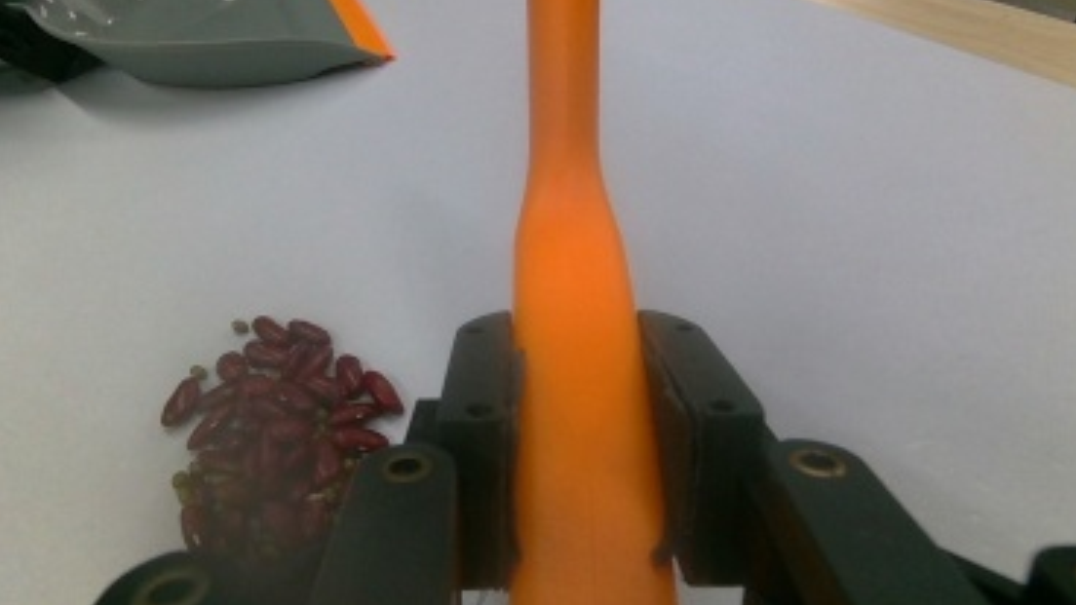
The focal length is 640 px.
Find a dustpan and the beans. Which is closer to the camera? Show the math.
Dustpan: at (197, 21), depth ~ 33.7 cm
Beans: at (270, 428), depth ~ 17.4 cm
Depths: 17.4 < 33.7
Closer: beans
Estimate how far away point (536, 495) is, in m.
0.081
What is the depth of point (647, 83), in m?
0.281
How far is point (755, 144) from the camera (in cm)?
24.9
